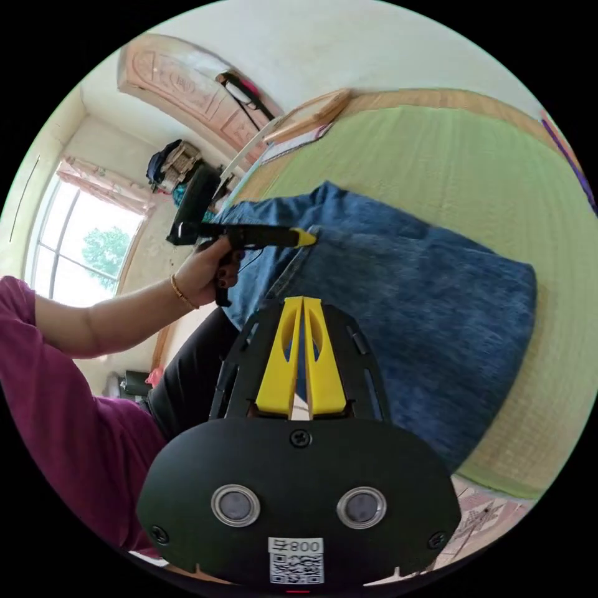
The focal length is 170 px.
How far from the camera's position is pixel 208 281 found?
0.225 m

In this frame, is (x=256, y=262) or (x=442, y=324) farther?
(x=256, y=262)

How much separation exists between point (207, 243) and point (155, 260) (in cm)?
324.4

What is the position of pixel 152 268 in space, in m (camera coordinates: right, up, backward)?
(-2.584, 0.611, -2.347)

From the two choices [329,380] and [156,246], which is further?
[156,246]

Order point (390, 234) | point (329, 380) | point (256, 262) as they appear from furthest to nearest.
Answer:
point (256, 262) → point (390, 234) → point (329, 380)

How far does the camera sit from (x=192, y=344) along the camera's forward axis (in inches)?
15.58

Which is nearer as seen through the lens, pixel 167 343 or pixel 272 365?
pixel 272 365

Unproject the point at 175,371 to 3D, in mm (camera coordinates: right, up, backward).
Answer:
(-322, -172, -360)

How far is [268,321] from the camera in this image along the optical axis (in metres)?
0.097

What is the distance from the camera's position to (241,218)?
46.8 centimetres

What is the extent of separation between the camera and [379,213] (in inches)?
10.02

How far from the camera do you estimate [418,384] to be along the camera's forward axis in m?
0.148

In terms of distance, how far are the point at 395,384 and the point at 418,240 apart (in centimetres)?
18.0

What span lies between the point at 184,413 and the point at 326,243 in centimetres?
48.2

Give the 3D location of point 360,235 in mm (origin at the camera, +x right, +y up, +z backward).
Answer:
(90, 106, -249)

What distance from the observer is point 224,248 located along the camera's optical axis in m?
0.214

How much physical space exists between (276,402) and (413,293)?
0.636ft

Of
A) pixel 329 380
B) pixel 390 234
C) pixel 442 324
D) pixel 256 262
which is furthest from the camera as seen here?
pixel 256 262

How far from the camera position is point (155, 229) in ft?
6.894

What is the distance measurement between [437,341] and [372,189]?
0.305m

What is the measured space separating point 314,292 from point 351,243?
9.6cm

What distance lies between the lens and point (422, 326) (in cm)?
16.7
